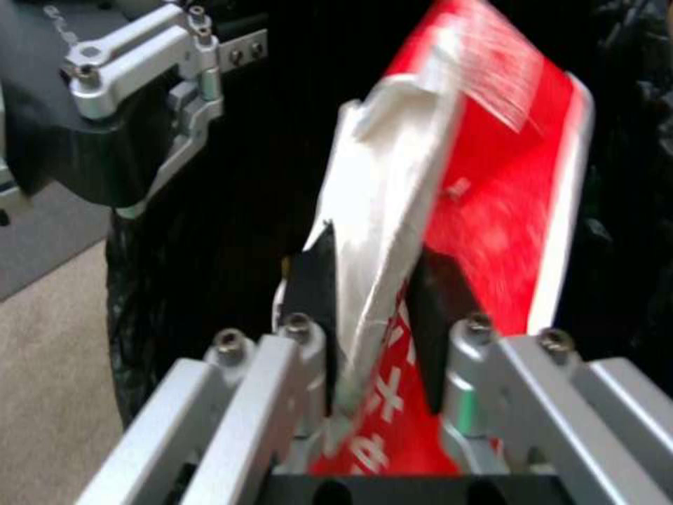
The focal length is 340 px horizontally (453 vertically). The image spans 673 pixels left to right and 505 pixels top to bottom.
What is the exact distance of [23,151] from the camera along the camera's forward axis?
0.340ft

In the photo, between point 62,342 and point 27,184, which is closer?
point 27,184

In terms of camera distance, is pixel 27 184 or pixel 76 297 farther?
pixel 76 297

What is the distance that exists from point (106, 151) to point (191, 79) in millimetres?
44

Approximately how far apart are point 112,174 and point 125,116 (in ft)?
0.052

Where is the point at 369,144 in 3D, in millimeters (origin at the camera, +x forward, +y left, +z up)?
(118, -11, 28)

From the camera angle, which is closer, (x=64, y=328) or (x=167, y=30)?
(x=167, y=30)

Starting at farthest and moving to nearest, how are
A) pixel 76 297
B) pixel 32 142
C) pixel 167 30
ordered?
pixel 76 297, pixel 167 30, pixel 32 142

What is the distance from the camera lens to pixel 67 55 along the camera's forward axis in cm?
11.0

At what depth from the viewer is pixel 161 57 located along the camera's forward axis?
0.387 feet

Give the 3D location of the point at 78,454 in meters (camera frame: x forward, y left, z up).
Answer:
(0.410, 0.314, -0.183)

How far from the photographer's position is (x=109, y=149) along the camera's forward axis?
0.106m

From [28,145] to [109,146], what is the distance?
0.078 feet

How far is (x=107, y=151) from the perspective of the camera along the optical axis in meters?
0.106

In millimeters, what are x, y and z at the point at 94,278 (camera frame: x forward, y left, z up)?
(538, 386, -30)

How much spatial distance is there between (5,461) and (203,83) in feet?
1.654

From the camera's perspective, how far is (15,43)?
107mm

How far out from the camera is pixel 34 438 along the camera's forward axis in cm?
42.3

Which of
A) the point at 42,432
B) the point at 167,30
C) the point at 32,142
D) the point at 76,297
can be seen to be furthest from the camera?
the point at 76,297

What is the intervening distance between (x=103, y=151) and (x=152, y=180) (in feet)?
0.070

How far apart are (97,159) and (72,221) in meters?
0.582

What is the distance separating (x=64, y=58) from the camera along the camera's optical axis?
109 mm

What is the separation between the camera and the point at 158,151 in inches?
4.93
